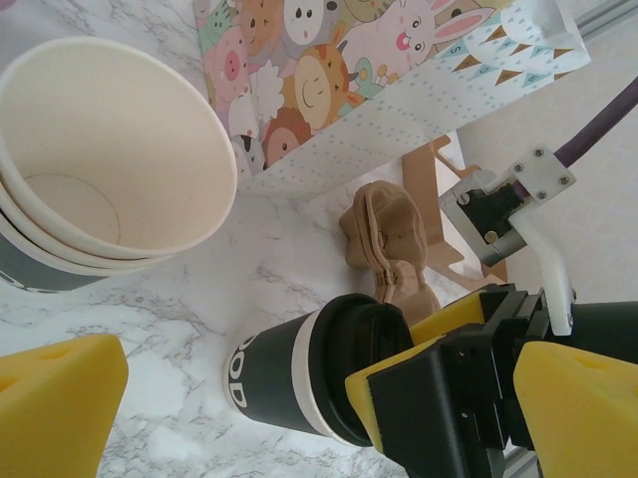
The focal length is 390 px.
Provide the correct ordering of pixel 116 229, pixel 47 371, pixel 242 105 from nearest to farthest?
pixel 47 371
pixel 116 229
pixel 242 105

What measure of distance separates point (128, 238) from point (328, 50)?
0.577ft

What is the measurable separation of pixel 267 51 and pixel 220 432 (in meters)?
0.290

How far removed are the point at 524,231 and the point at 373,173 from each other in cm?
38.7

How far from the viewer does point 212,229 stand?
0.521 feet

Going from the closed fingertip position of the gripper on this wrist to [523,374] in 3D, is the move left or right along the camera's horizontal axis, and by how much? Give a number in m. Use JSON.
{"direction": "right", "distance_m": 0.048}

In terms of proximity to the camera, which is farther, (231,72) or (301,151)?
(231,72)

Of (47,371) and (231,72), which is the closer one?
(47,371)

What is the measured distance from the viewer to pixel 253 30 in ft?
1.029

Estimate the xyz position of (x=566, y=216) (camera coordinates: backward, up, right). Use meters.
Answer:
(-0.734, 0.039, 0.472)

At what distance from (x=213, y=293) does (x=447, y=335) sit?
200mm

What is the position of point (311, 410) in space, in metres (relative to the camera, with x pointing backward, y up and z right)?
(-0.215, -0.096, -0.003)

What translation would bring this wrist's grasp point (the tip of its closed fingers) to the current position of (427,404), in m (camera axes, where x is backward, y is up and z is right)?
(-0.060, -0.037, 0.043)

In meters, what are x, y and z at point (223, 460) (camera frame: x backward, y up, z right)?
(-0.278, -0.161, -0.067)

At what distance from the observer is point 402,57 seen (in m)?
0.223

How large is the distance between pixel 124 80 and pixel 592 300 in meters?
0.796

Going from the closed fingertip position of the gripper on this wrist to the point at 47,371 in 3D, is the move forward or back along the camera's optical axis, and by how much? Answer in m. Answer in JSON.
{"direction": "back", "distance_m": 0.023}

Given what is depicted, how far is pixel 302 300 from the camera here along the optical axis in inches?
14.84

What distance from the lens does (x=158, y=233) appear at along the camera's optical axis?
8.20 inches

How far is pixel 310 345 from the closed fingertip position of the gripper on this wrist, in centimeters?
12.8

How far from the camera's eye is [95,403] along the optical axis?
84mm

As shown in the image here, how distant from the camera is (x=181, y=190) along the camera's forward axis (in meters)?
0.198

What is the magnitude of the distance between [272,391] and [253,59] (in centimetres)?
25.4

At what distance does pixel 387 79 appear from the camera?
231mm

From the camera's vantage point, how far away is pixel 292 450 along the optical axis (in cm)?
32.1

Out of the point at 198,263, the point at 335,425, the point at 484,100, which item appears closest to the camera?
the point at 335,425

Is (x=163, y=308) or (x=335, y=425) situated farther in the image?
(x=163, y=308)
